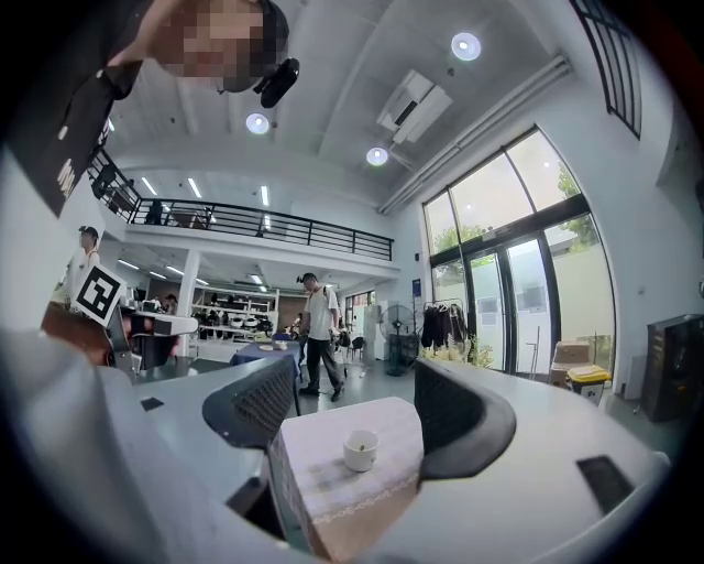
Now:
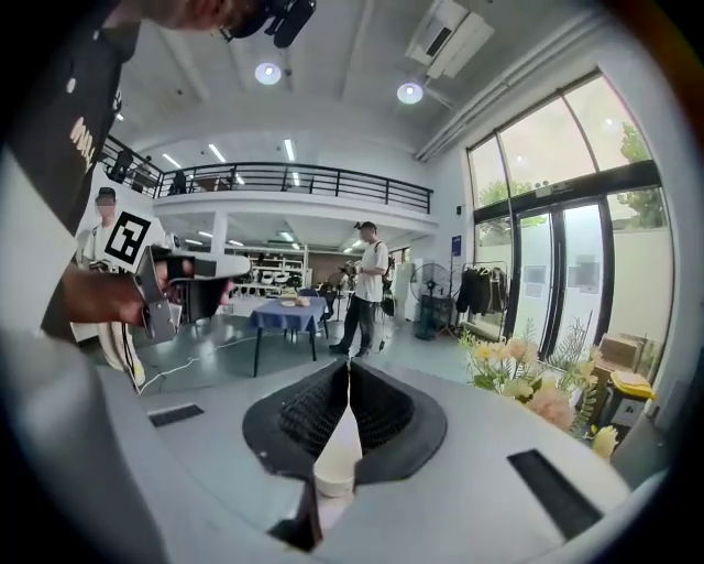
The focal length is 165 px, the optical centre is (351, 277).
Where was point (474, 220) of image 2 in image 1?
[431, 265]
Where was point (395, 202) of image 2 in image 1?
[361, 250]
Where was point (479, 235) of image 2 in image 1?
[436, 276]
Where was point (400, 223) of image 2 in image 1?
[366, 269]
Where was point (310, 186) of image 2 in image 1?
[284, 234]
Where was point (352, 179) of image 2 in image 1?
[323, 229]
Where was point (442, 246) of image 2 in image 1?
[404, 288]
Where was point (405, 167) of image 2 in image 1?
[369, 220]
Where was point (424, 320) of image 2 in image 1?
[393, 357]
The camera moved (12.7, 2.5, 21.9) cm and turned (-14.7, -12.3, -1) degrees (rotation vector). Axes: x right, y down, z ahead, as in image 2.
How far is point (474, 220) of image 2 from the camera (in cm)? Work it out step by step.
In image 1: (431, 265)
Lens distortion: too large to triangulate
Depth by eye ≈ 291.3 cm
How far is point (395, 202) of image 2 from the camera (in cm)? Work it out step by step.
In image 1: (361, 250)
Lens distortion: small
Without the rotation = (361, 250) rotated by (14.7, 12.3, 1) degrees = (401, 202)
Shift in x = 401 - 395 = 6 px, too small to triangulate
Depth by eye ≈ 387.3 cm
